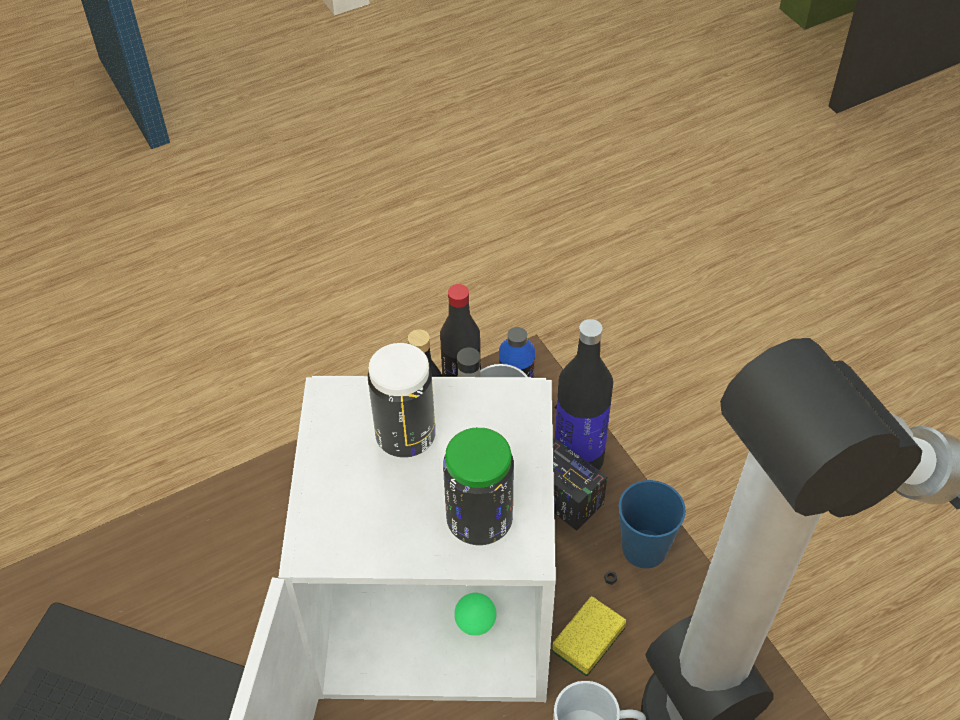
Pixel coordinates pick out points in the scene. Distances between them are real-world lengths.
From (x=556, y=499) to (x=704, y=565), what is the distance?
0.746 ft

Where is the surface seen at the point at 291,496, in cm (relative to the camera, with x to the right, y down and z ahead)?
(-21.8, 15.8, 140.3)

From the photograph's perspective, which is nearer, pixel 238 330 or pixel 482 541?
pixel 482 541

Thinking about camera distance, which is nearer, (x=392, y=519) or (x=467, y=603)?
(x=392, y=519)

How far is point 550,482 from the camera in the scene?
1411 mm

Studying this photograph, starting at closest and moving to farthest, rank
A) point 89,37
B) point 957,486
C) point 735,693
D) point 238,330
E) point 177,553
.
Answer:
1. point 957,486
2. point 735,693
3. point 177,553
4. point 238,330
5. point 89,37

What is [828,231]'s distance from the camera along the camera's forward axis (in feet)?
10.182

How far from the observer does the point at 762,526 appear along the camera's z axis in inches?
45.30

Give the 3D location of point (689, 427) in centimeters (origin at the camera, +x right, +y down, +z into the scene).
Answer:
(47.1, 15.2, 272.5)

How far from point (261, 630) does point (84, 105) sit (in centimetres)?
253.9

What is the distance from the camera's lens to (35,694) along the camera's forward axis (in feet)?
5.217

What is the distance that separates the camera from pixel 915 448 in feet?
3.883

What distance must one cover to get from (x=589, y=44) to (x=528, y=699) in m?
2.455

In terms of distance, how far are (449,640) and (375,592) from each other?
0.414 ft

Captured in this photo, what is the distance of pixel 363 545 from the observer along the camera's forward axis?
136.2 cm

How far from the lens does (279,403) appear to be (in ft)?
9.120

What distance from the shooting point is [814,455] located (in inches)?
40.11
